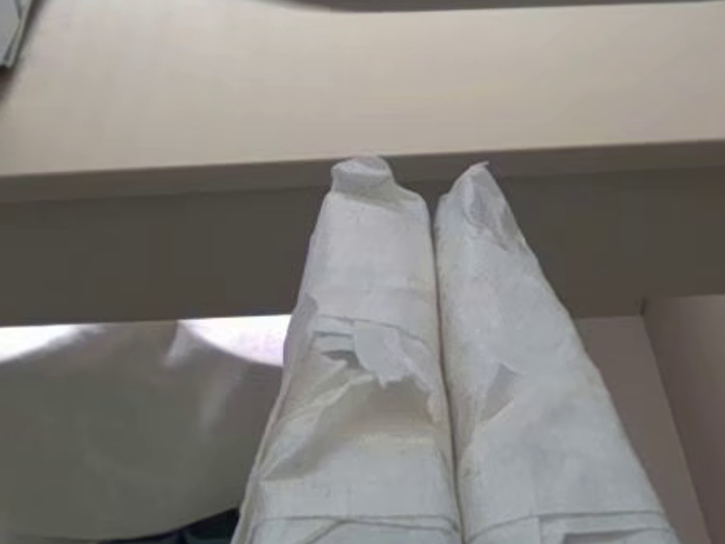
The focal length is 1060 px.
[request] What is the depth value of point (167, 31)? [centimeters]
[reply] Along the camera's viewing axis, point (167, 31) is 52.1 centimeters out.
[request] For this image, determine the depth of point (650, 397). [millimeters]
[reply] The z-distance from the camera to point (650, 397) is 985 millimeters.
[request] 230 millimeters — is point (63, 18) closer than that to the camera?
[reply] no
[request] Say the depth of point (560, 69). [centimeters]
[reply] Measured from the camera, point (560, 69) is 49.4 centimeters away.
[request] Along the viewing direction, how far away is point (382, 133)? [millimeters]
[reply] Along the camera's viewing axis, point (382, 133) is 462 millimeters out.
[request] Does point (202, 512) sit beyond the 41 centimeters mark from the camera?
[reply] yes
